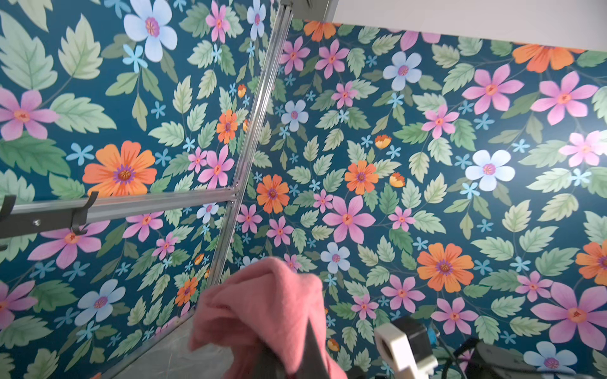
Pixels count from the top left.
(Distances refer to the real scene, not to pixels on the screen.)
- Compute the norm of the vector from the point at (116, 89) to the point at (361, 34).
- Approx. 56.8 centimeters.
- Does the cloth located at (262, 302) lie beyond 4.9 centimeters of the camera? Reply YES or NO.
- YES.
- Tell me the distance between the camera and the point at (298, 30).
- Approx. 62.0 centimeters.
